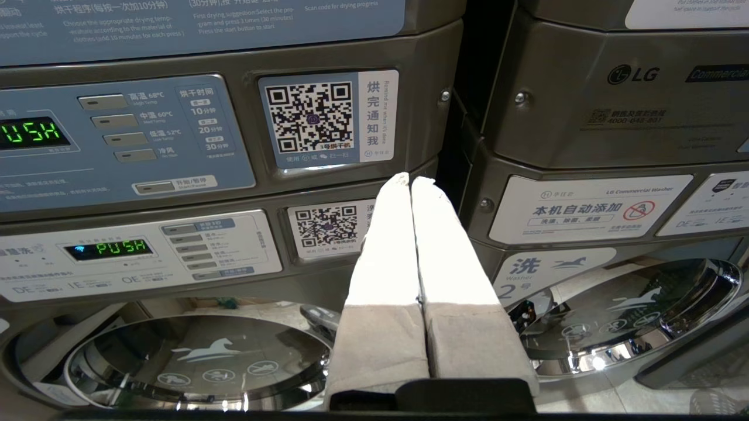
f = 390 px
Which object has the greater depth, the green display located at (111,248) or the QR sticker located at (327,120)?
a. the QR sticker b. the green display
b. the green display

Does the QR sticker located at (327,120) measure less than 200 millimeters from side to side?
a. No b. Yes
b. Yes

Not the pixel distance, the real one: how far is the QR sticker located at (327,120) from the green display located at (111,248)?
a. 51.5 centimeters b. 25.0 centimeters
b. 25.0 centimeters

